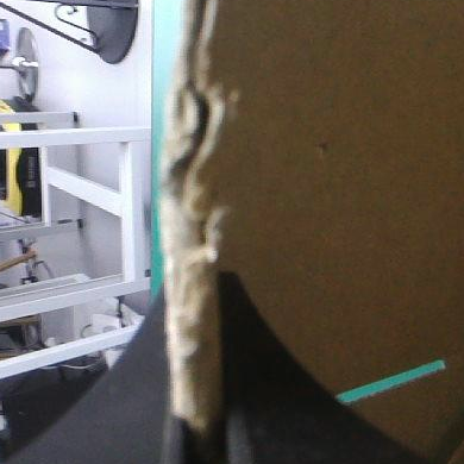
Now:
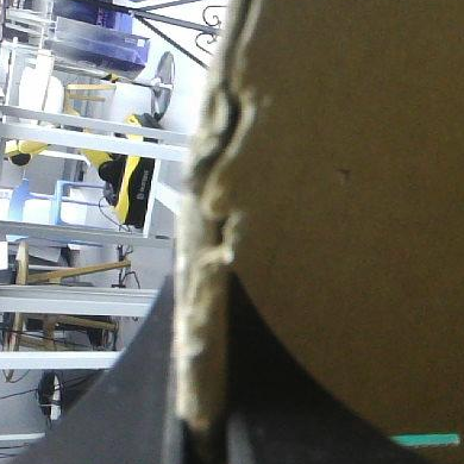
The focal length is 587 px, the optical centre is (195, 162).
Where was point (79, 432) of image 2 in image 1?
on the gripper
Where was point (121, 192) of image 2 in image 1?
[9, 184]
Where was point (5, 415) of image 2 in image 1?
out of view
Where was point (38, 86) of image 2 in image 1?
out of view
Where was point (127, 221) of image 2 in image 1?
[23, 213]
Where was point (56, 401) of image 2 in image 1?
out of view
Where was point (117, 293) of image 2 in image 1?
[35, 290]
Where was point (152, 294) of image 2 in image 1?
[72, 282]
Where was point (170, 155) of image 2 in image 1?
[57, 139]
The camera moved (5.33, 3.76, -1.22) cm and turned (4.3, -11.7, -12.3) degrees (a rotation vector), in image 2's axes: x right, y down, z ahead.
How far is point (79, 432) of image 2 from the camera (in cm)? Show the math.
Same point in image 1: it moves with the camera, so can't triangulate
Estimated depth ≈ 6.7 cm
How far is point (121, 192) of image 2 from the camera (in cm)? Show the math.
Same point in image 1: (9, 184)
Lens distortion: small
Corrected for the turn = (9, 184) rotated by (-4.3, 11.7, 12.3) degrees = (128, 200)
Shift in y = 200 - 192 = 8 px, too small to triangulate
Estimated depth ≈ 328.7 cm
